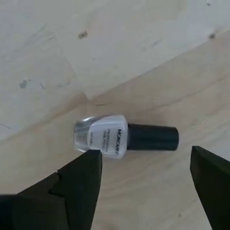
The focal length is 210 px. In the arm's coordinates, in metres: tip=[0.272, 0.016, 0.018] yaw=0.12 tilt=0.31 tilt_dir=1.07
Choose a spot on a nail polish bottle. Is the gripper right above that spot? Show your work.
Nail polish bottle: pixel (102, 135)
Where the gripper would land: (138, 146)
Gap right in the image ≈ -0.021 m
Gap up in the image ≈ 0.008 m
Image right, in the arm's axes = (cos(yaw), sin(yaw)) = (cos(0.12), sin(0.12)) = (0.993, 0.120)
Image up, in the arm's axes = (-sin(yaw), cos(yaw)) = (-0.120, 0.993)
Move = gap right * image right + gap up * image up = -0.021 * (0.993, 0.120) + 0.008 * (-0.120, 0.993) = (-0.022, 0.005) m
Goal = tip + move = (0.272, 0.016) + (-0.022, 0.005) = (0.250, 0.021) m
Length of the move = sqrt((-0.022)^2 + 0.005^2) = 0.023 m
Lined up (within 0.02 m)? 0.023 >= 0.02, so no
